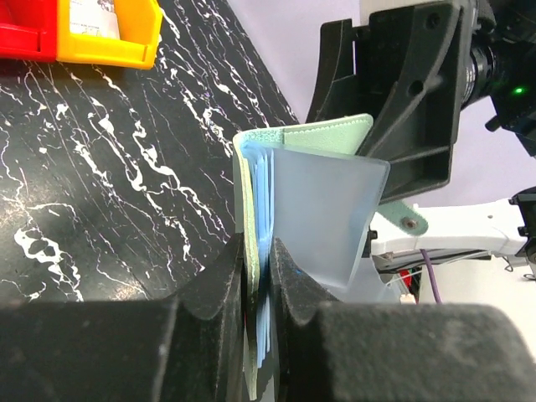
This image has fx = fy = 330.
Q: Along the approach direction, how far is the red bin @ (28, 21) past the fingertips?
A: 25.9 centimetres
Q: Relative to where the hand is now, is the red bin @ (28, 21) left or right?
A: left
